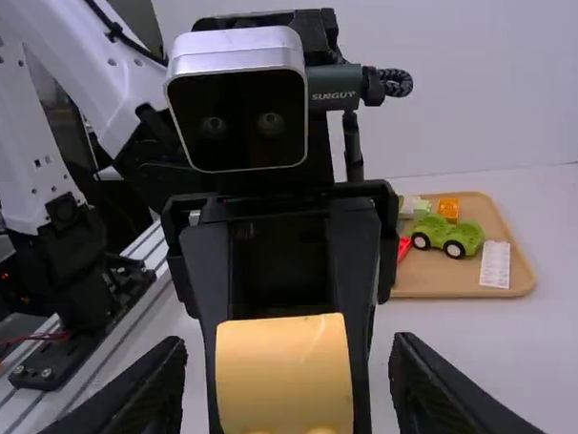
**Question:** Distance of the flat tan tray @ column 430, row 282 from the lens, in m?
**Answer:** About 0.477 m

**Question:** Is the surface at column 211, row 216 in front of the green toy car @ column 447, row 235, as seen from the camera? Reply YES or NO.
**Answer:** YES

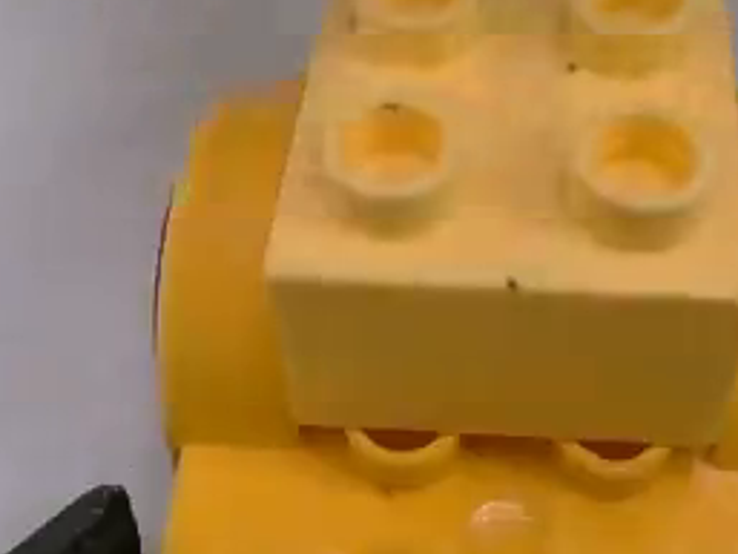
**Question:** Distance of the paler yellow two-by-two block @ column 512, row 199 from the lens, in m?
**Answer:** About 0.075 m

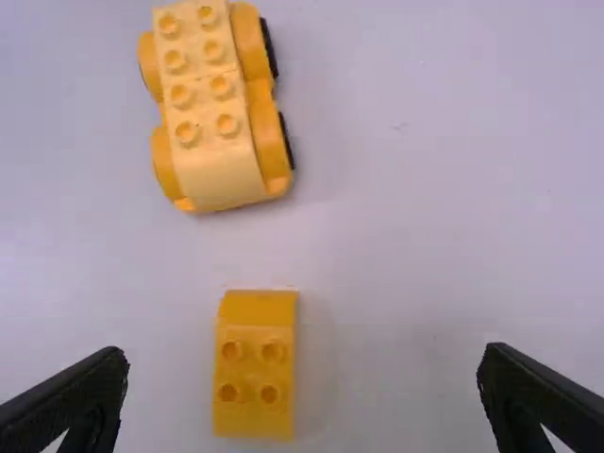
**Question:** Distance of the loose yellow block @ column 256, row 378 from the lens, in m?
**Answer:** About 0.143 m

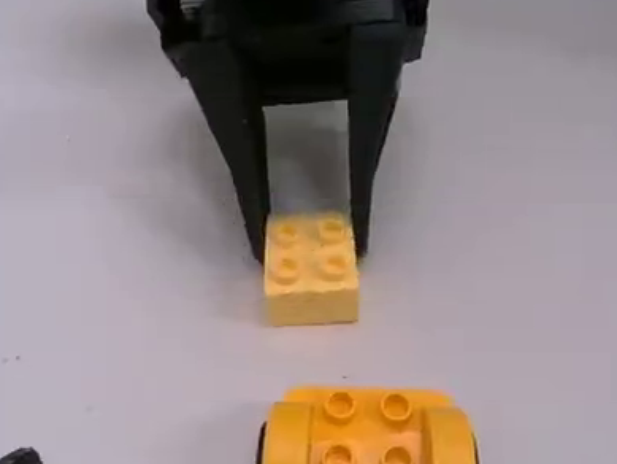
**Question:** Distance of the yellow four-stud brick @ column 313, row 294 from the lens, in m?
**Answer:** About 0.212 m

